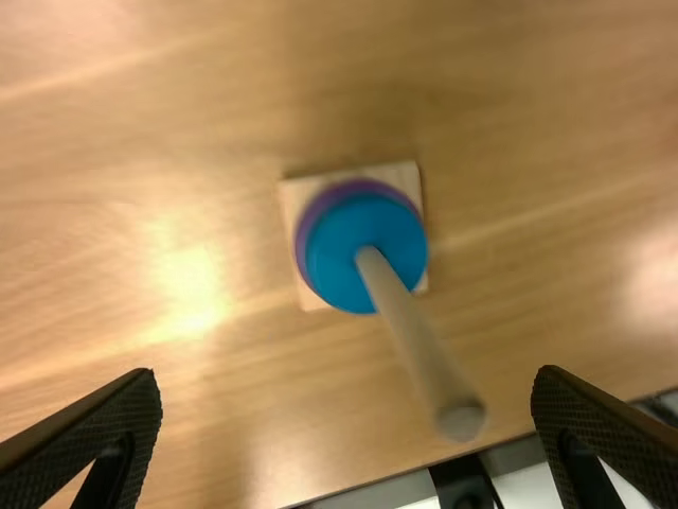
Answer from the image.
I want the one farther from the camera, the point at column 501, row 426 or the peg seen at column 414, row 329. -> The point at column 501, row 426 is farther.
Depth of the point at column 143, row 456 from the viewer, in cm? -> Roughly 7.9 cm from the viewpoint.
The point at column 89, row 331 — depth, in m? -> Around 0.273 m.
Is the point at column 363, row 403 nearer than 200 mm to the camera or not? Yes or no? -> no
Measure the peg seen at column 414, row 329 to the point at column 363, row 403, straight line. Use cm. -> It comes to 20.2 cm.
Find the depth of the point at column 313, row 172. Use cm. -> About 25.9 cm from the camera.
